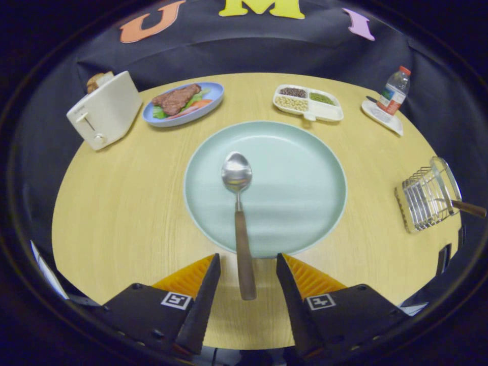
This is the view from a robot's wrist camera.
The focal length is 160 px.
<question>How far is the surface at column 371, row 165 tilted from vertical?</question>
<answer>90°</answer>
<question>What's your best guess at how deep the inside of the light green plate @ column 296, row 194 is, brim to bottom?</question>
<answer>2.1 centimetres</answer>
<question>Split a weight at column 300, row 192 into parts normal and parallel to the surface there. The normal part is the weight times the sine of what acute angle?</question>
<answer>87°</answer>
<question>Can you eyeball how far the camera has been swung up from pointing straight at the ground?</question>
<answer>28°</answer>
